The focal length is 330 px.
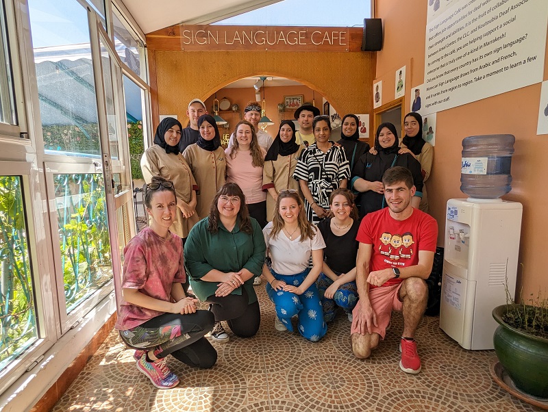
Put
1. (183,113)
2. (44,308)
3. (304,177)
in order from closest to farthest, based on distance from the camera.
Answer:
(44,308) < (304,177) < (183,113)

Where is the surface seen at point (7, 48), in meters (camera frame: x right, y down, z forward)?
(-1.26, -0.75, 1.55)

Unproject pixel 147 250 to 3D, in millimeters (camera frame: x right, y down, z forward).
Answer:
(-679, 237, 1754)

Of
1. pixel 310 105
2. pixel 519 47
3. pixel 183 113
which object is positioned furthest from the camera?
pixel 183 113

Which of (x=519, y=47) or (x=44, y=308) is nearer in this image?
(x=44, y=308)

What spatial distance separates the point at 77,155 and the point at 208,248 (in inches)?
44.4

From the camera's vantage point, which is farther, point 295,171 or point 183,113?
point 183,113

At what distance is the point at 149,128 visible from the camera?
451 cm

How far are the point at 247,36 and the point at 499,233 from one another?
156 inches

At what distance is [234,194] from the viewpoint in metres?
2.08

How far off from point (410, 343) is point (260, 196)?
1.70m

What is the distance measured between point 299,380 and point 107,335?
4.70ft

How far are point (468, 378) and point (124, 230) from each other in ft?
9.18

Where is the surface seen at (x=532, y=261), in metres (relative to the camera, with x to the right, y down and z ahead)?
(1.59, 0.34, 2.00)

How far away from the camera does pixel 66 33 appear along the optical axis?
2197mm

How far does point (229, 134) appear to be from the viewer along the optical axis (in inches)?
326

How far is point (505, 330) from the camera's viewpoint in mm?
1672

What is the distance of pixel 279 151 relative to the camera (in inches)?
116

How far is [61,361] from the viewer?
1741 millimetres

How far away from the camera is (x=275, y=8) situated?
14.8 ft

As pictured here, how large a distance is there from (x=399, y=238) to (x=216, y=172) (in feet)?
5.39

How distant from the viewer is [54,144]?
1950 millimetres

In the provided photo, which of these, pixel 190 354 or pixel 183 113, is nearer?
pixel 190 354
